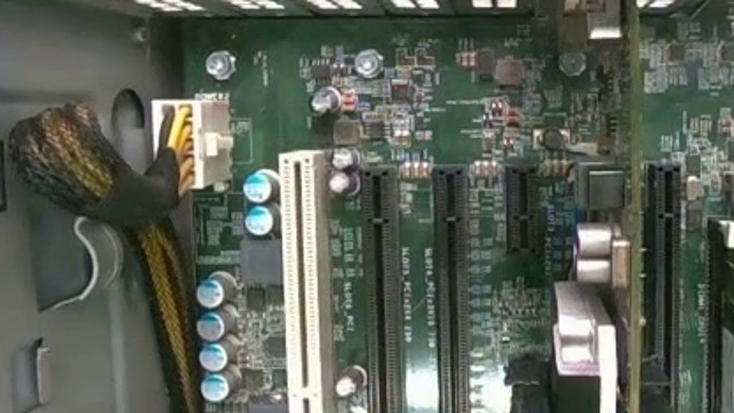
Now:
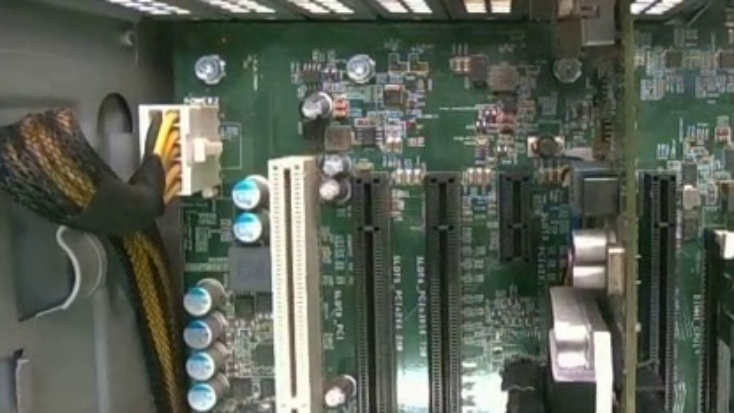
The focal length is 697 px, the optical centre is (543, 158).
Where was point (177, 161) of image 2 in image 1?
[190, 155]
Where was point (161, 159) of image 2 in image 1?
[175, 153]
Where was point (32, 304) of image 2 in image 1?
[51, 294]
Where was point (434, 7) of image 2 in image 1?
[442, 2]
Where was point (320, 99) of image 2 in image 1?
[329, 94]
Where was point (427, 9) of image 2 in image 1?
[435, 4]
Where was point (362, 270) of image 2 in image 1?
[371, 262]
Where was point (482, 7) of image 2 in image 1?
[488, 2]
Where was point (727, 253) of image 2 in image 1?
[731, 242]
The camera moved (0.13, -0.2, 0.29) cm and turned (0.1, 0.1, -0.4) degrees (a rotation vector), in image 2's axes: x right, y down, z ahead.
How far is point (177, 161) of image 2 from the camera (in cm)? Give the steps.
Match in image 1: (190, 155)
Lens distortion: small
Without the rotation = (190, 155) rotated by (-0.1, -0.1, 0.4) degrees = (188, 154)
Parallax in x = 188 - 177 = 11 px
Pixels from centre = 188 - 543 = -355 px
Depth = (focal length × move right - pixels from centre × move ahead) / parallax = (697 × 0.13 - (-355) × 0.29) / 11 = (90.61 - (-102.95)) / 11 = 193.56 / 11 = 17.6 cm
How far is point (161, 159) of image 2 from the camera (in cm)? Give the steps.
Match in image 1: (175, 153)
Lens distortion: small
Without the rotation = (175, 153) rotated by (-0.1, -0.1, 0.4) degrees = (173, 152)
Parallax in x = 173 - 161 = 12 px
Pixels from centre = 173 - 543 = -370 px
Depth = (focal length × move right - pixels from centre × move ahead) / parallax = (697 × 0.13 - (-370) × 0.29) / 12 = (90.61 - (-107.3)) / 12 = 197.91 / 12 = 16.5 cm
